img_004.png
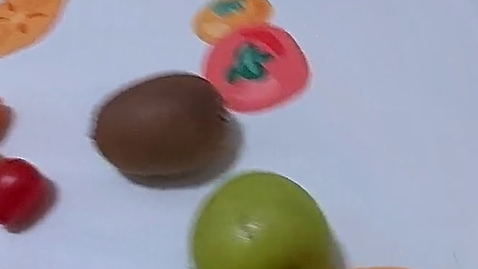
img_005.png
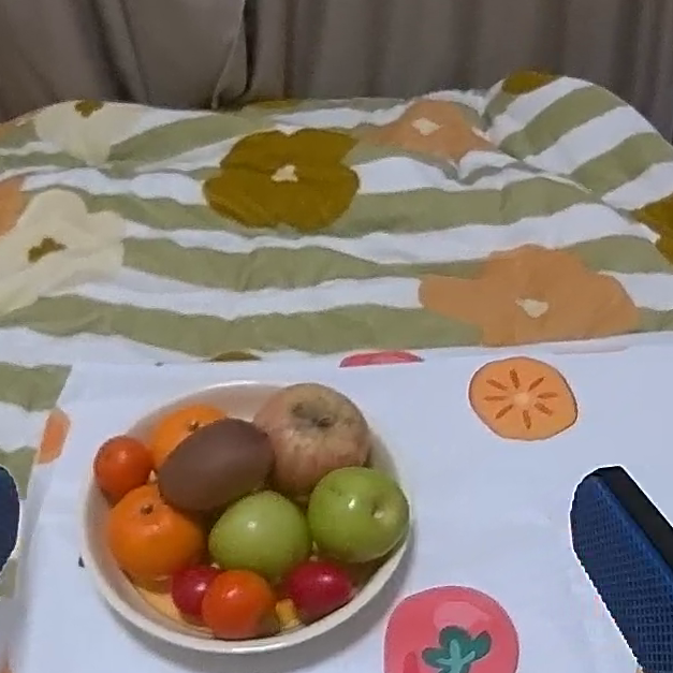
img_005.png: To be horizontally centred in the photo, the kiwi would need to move right.
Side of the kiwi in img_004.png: left.
